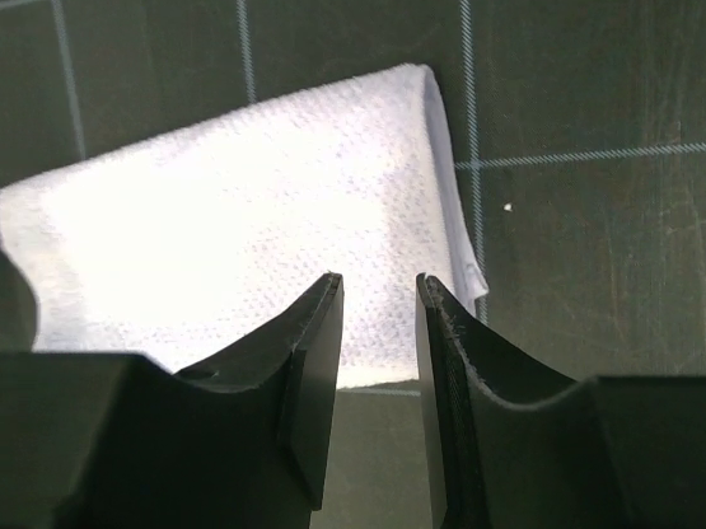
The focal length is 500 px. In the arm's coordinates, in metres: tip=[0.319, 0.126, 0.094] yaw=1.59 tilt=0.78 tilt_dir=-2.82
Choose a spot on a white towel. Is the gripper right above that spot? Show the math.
White towel: pixel (164, 246)
Going straight down, the gripper lands at: (419, 254)
Error right in the image ~ -0.127 m
Error up in the image ~ -0.004 m
Image right, in the arm's axes = (cos(yaw), sin(yaw)) = (cos(1.59), sin(1.59)) = (-0.019, 1.000)
Image up, in the arm's axes = (-sin(yaw), cos(yaw)) = (-1.000, -0.019)
Move = error right * image right + error up * image up = -0.127 * (-0.019, 1.000) + (-0.004) * (-1.000, -0.019) = (0.006, -0.127) m
New position = tip + move = (0.319, 0.126) + (0.006, -0.127) = (0.325, -0.001) m
Distance to move = sqrt(0.006**2 + (-0.127)**2) = 0.127 m
Lined up (within 0.02 m)? 0.127 >= 0.02, so no
